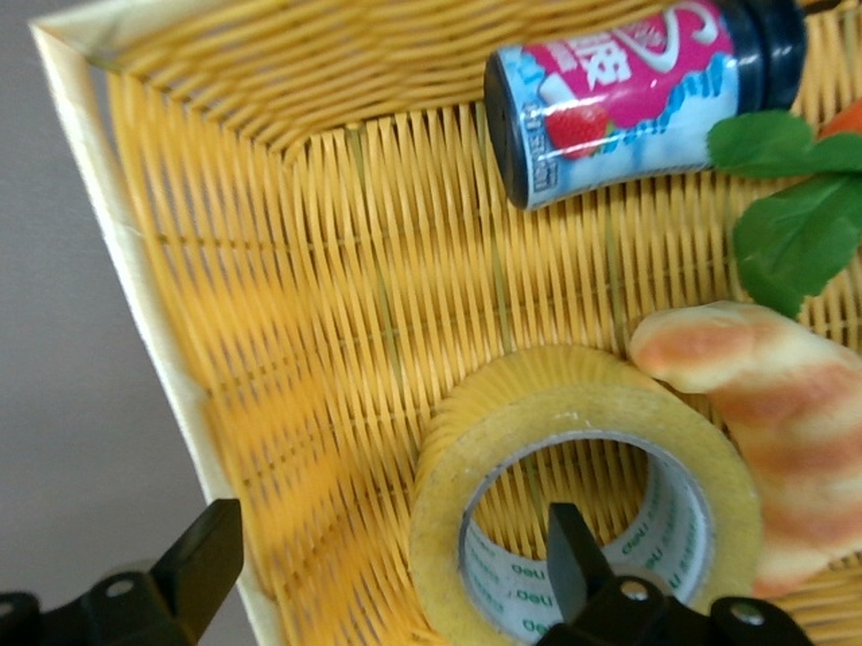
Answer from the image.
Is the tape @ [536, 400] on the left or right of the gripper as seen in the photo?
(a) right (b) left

(a)

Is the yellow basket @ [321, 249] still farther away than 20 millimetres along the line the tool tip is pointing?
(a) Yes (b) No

(a)

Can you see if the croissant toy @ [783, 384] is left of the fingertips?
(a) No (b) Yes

(a)

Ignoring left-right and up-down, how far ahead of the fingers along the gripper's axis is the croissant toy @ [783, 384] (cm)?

1.0 centimetres

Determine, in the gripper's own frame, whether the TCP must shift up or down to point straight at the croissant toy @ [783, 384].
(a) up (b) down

(a)

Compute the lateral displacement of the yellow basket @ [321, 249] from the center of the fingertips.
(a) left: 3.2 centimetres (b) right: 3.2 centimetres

(a)

